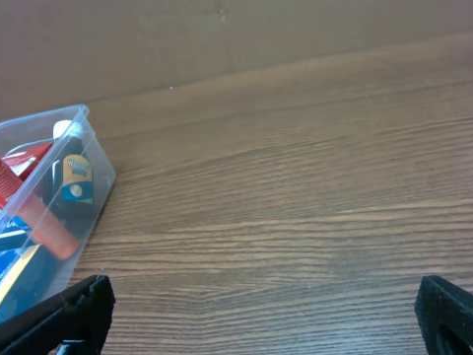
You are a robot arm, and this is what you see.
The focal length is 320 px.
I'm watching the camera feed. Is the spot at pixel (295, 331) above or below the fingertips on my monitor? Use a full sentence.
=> In the picture, the spot at pixel (295, 331) is below the fingertips.
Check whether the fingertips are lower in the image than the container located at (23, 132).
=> Yes.
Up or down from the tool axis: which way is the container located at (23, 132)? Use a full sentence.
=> To aim directly at the container located at (23, 132), the end effector must shift, in its own frame, down.
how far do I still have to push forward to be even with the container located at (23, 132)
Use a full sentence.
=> The approach-axis offset between the TCP and the container located at (23, 132) is 30.8 cm.
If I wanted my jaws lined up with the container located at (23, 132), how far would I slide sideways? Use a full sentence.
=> The left/right displacement of the container located at (23, 132) relative to the tool tip is 29.8 cm to the left.
